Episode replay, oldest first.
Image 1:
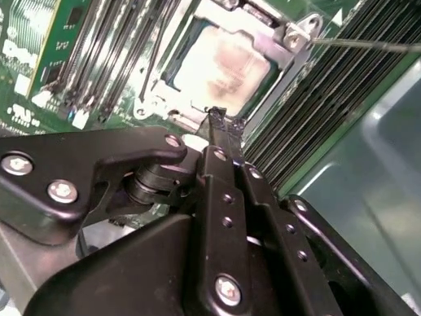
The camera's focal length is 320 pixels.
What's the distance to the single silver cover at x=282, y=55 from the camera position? Around 17.6 centimetres.
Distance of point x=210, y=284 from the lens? The depth is 6.2 centimetres.
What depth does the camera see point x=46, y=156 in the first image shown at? Somewhere near 7.6 centimetres.
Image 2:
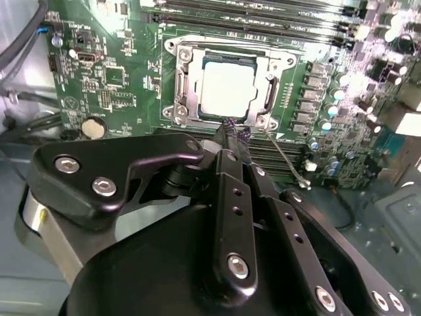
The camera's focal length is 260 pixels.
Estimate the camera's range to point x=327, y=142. It's 24.1 centimetres away.
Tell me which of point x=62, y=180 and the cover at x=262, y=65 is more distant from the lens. The cover at x=262, y=65 sits farther back.
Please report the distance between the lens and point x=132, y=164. Depth: 8.5 centimetres.
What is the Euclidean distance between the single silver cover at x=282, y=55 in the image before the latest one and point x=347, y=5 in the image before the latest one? Just about 4.0 centimetres.
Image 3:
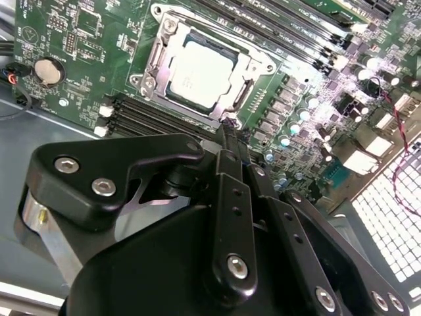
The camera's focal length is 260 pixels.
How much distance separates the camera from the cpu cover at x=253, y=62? I'd estimate 19.9 centimetres.
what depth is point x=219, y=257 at Estimated at 6.3 centimetres.
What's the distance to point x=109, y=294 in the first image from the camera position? Its depth is about 5.8 centimetres.
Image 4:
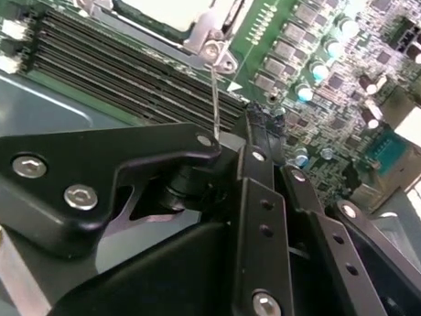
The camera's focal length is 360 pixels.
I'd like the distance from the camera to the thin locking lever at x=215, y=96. 20.6 centimetres from the camera.
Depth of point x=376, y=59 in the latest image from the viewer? Approximately 19.3 centimetres.
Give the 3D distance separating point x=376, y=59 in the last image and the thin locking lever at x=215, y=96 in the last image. My estimate is 9.1 centimetres.
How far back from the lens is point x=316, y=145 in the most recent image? Somewhere near 22.6 centimetres.
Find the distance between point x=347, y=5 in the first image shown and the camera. 16.9 centimetres from the camera.
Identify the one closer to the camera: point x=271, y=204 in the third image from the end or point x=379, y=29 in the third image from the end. Going with point x=271, y=204 in the third image from the end.
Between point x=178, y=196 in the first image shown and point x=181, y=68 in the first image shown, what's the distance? Best guess: 8.9 centimetres.
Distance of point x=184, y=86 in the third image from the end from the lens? It's about 21.1 centimetres away.
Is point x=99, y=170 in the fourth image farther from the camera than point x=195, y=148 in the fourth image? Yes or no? no
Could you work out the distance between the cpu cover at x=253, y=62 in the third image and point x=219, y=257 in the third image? I'd say 17.0 centimetres.
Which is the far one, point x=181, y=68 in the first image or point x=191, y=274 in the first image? That's point x=181, y=68 in the first image.
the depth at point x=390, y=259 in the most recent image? That's 9.8 centimetres.
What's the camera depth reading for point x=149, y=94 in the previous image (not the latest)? Looks like 21.8 centimetres.
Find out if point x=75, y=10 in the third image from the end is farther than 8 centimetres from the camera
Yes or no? yes
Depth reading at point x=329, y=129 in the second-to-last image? Somewhere near 23.1 centimetres.
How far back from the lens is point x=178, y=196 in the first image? I'd say 11.3 centimetres.
